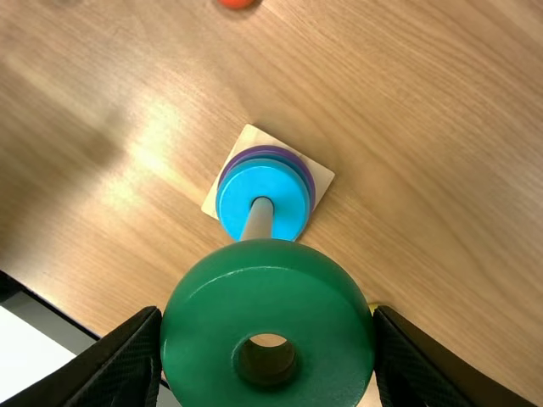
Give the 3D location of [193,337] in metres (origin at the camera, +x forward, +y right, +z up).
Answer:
(0.081, -0.018, -0.033)

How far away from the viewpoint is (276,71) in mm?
274

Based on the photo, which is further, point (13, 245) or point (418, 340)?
point (13, 245)

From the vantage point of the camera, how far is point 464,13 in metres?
0.26

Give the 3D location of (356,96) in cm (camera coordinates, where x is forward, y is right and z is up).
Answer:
(27.6, 7.6, 9.2)

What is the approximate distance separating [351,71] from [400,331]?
24.4 cm

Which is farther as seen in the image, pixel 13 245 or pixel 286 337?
pixel 13 245

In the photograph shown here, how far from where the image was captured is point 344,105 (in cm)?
27.8

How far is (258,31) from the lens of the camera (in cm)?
26.8

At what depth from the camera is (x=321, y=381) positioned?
3.25 inches

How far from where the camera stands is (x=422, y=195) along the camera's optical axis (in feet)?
0.96

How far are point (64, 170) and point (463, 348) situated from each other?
1.373 feet

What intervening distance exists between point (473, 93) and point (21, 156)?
39.9cm

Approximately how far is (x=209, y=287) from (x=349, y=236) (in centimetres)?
24.1

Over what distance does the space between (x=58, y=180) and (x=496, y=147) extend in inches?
15.38

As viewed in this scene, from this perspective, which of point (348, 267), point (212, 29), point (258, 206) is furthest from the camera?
point (348, 267)

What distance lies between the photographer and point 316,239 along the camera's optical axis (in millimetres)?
304

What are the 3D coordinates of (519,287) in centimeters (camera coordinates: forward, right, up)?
(30.7, 23.9, -7.8)

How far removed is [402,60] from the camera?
26.9cm

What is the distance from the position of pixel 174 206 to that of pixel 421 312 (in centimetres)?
25.5

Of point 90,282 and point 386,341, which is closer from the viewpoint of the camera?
point 386,341

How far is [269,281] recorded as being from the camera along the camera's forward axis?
78 millimetres

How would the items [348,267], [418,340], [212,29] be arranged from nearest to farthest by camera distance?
1. [418,340]
2. [212,29]
3. [348,267]
